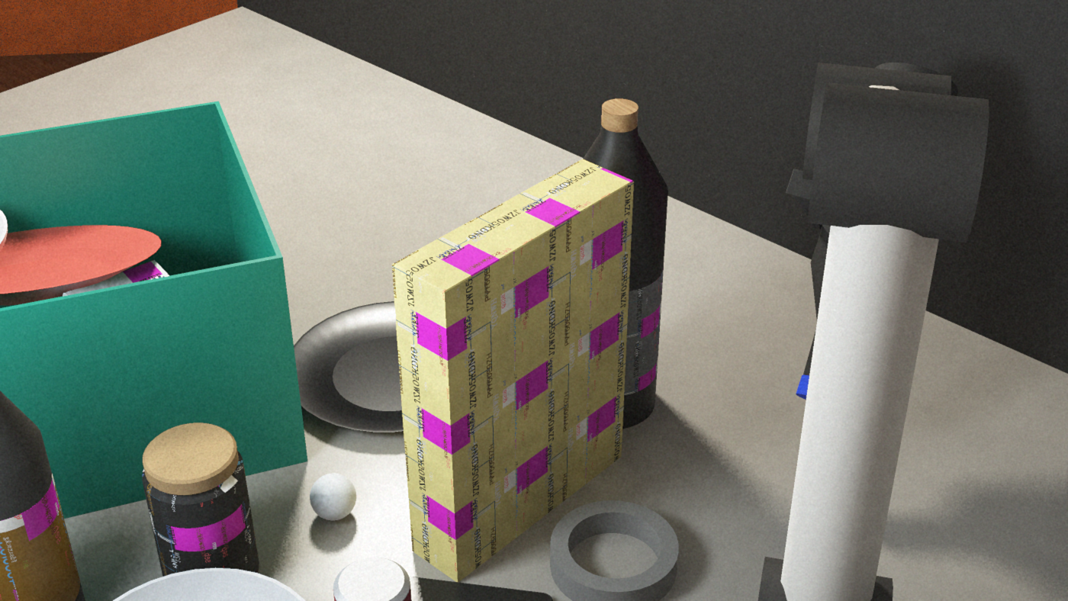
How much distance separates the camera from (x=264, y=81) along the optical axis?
1906mm

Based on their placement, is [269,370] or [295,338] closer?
[269,370]

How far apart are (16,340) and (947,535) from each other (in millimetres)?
780

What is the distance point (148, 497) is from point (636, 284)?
1.447 ft

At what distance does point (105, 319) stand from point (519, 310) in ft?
1.097

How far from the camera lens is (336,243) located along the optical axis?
156.6cm

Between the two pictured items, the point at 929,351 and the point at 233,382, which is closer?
the point at 233,382

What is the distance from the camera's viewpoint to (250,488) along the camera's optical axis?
1235 millimetres

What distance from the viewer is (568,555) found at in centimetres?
113.4

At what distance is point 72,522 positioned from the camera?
120.1 centimetres

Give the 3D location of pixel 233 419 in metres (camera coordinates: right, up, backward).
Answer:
(-0.259, -0.103, -1.210)

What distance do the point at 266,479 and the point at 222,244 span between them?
31.3 cm

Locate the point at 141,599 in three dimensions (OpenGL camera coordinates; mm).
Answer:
(-297, -226, -1060)

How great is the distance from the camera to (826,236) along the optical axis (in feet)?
3.973

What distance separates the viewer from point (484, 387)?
1.059 m

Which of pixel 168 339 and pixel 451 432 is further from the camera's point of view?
pixel 168 339

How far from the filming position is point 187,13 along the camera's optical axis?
3880 millimetres

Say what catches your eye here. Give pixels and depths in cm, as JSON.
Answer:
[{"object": "jar", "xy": [199, 500], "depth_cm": 105.5}, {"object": "box", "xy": [513, 362], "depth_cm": 107.6}]
